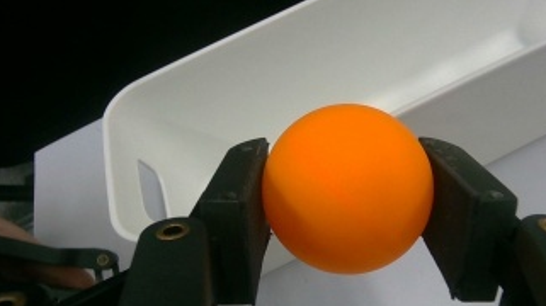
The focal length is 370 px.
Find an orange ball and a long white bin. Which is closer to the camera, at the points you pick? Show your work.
Orange ball: at (347, 186), depth: about 7.6 cm
Long white bin: at (487, 53), depth: about 27.2 cm
Comparison: 7.6 < 27.2
Closer to the camera: orange ball
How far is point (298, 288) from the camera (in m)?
0.219
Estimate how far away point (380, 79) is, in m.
0.259
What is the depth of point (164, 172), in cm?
21.6
